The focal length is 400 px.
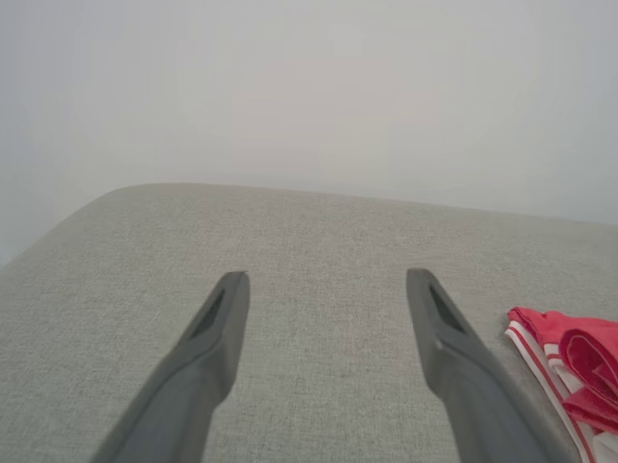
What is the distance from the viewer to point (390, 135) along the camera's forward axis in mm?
641

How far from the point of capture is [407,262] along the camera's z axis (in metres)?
0.383

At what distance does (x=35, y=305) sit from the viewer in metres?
0.314

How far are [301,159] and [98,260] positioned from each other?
387mm

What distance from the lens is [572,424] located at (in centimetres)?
23.9

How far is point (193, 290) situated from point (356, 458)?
178mm

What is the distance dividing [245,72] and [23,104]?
37.5 centimetres

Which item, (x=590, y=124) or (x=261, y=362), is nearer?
(x=261, y=362)

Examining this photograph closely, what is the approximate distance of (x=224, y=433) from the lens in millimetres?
229

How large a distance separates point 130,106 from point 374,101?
394mm

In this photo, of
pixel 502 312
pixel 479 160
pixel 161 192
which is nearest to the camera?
pixel 502 312

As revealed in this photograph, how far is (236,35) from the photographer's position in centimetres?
58.3

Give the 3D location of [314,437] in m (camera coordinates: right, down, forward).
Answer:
(0.003, 0.119, 0.232)

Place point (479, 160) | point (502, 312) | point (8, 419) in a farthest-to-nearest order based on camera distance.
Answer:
point (479, 160) → point (502, 312) → point (8, 419)

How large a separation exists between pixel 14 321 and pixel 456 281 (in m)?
0.358

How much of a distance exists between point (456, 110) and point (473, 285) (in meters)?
0.362

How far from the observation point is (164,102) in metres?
0.642

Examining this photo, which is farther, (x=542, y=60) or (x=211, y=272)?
(x=542, y=60)

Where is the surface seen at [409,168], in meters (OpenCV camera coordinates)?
(0.172, -0.109, 0.667)

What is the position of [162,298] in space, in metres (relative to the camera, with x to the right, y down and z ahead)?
(-0.114, 0.052, 0.317)

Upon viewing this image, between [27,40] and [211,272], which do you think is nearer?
[211,272]

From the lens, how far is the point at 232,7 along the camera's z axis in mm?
563

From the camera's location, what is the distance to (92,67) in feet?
2.034
